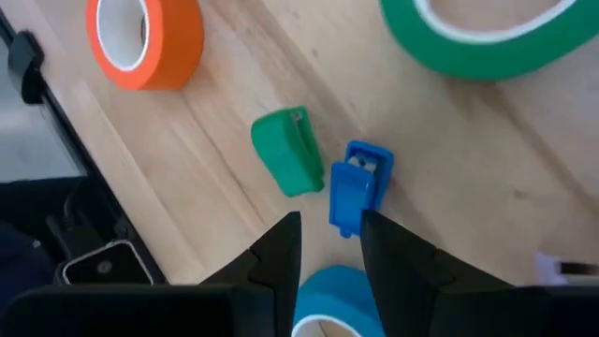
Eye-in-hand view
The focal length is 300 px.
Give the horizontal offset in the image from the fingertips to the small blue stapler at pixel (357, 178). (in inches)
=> Right 0.4 in.
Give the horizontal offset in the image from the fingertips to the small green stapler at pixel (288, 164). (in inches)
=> Left 0.6 in.
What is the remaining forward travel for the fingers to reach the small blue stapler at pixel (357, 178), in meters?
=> 0.008 m.
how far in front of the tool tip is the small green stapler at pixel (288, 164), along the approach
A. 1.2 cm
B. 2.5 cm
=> B
